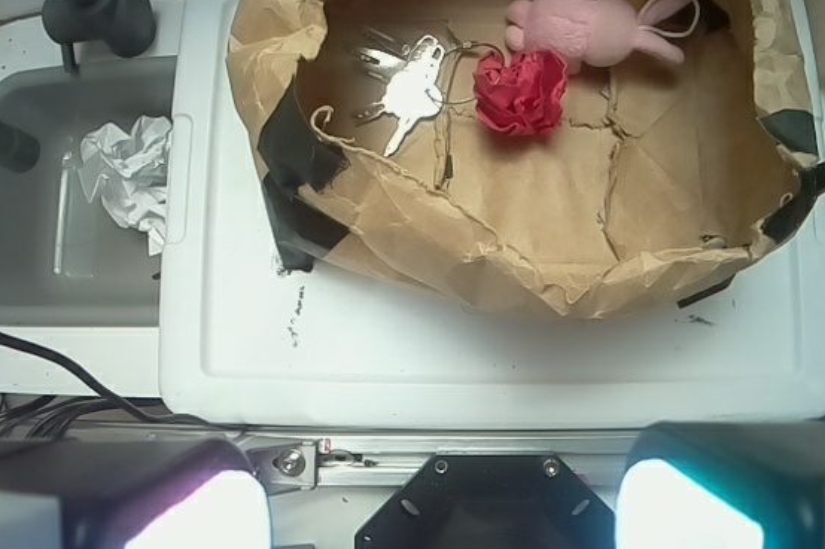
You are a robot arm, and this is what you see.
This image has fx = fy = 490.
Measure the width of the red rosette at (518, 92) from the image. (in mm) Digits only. 48
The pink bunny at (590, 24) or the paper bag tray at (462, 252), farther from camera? pink bunny
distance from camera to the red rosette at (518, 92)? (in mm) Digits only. 264
